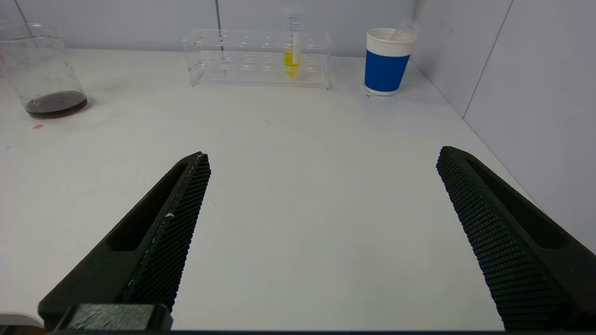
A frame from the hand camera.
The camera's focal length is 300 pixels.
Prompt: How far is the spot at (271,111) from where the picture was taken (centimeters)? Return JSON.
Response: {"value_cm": 45.0}

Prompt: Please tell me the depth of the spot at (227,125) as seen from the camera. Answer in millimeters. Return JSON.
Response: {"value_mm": 414}

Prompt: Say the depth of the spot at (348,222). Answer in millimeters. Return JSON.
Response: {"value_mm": 285}

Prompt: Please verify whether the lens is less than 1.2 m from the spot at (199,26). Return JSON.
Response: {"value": true}

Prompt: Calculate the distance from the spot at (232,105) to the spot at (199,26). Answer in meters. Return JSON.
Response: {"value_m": 0.291}

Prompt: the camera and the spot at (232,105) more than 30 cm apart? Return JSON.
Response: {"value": true}

